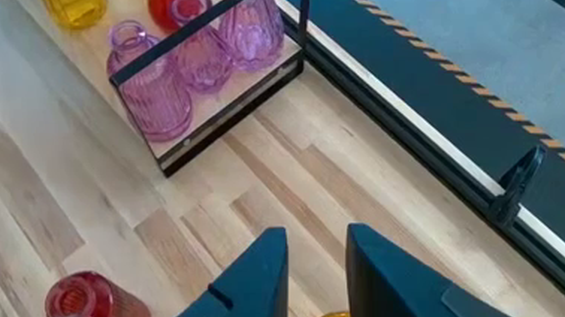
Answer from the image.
The photo places the black bar at (516,187) at a depth of 18.5in.
From the look of it, the spot at pixel (42,102) is 21.9in from the camera.
The real-world distance between the black bar at (516,187) and the spot at pixel (142,11) is approximately 17.5in.
Of the spot at pixel (151,299) and the spot at pixel (357,3), the more distant from the viewpoint is the spot at pixel (357,3).
The additional distance from the camera to the spot at pixel (142,11), beyond the spot at pixel (162,302), is 3.8in.
The camera sees the spot at pixel (269,32) at a depth of 19.3in.
The Euclidean distance from the spot at pixel (162,302) to the spot at pixel (42,102) measures 10.9in.
